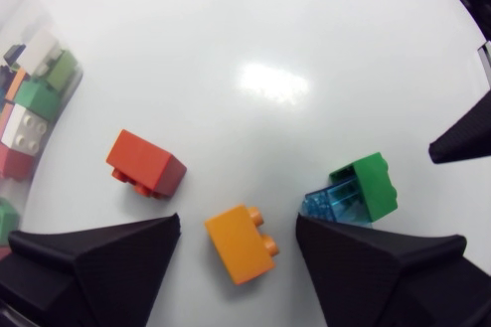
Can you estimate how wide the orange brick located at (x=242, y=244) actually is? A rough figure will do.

I'd estimate 2 cm.

